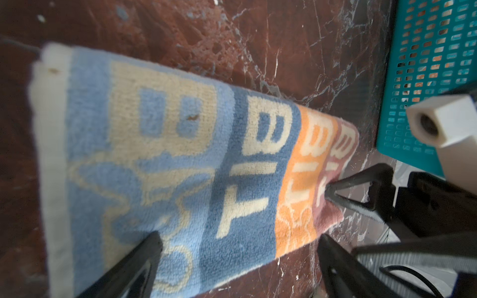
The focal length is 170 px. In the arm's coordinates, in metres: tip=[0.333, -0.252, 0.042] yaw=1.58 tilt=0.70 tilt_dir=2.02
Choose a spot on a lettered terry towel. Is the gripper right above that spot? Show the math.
Lettered terry towel: at (173, 152)
Going straight down, the gripper lands at: (215, 224)
Offset right in the picture ≈ -0.025 m
Offset up in the picture ≈ 0.049 m
Picture right, in the arm's axes = (cos(yaw), sin(yaw)) = (cos(1.58), sin(1.58)) = (-0.009, 1.000)
Picture up, in the arm's axes = (-sin(yaw), cos(yaw)) = (-1.000, -0.009)
Move = offset right × picture right + offset up × picture up = -0.025 × (-0.009, 1.000) + 0.049 × (-1.000, -0.009) = (-0.049, -0.025) m
Target = tip + move = (0.333, -0.252) + (-0.049, -0.025) = (0.284, -0.277) m
Length of the move = √((-0.049)² + (-0.025)²) = 0.055 m
Lined up (within 0.02 m)? 0.055 ≥ 0.02, so no
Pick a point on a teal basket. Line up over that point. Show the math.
Teal basket: at (433, 64)
Going straight down, the gripper lands at: (215, 224)
Offset right in the picture ≈ 0.335 m
Offset up in the picture ≈ 0.134 m
Picture right, in the arm's axes = (cos(yaw), sin(yaw)) = (cos(1.58), sin(1.58)) = (-0.009, 1.000)
Picture up, in the arm's axes = (-sin(yaw), cos(yaw)) = (-1.000, -0.009)
Move = offset right × picture right + offset up × picture up = 0.335 × (-0.009, 1.000) + 0.134 × (-1.000, -0.009) = (-0.137, 0.334) m
Target = tip + move = (0.333, -0.252) + (-0.137, 0.334) = (0.196, 0.082) m
Length of the move = √((-0.137)² + 0.334²) = 0.361 m
Already lined up (within 0.02 m)? 0.361 ≥ 0.02, so no
